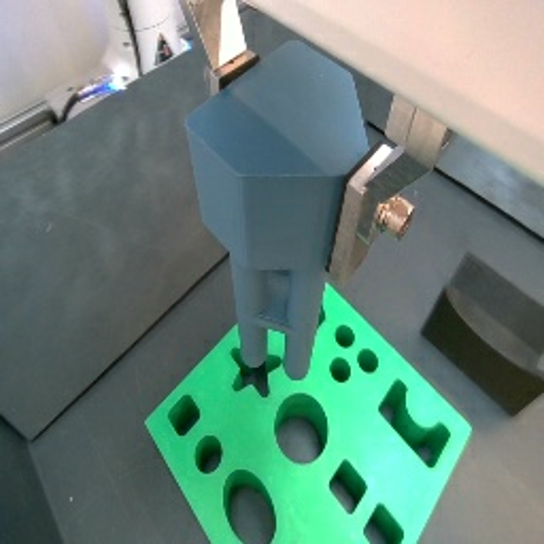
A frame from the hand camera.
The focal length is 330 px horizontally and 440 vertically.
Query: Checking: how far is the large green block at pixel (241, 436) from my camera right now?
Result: 31.6 cm
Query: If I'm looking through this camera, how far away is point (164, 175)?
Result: 41.9 cm
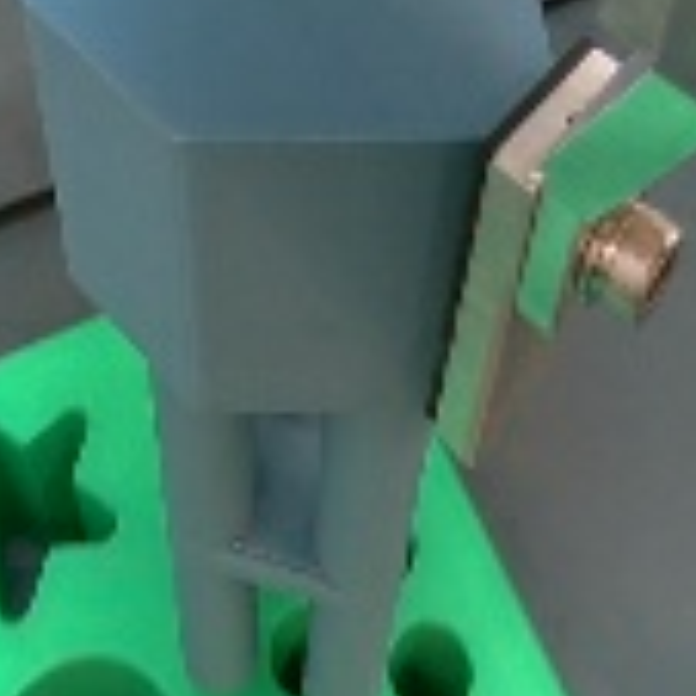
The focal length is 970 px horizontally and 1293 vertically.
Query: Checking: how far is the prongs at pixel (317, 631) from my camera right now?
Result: 20.5 cm
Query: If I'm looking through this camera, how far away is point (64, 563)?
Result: 25.8 cm
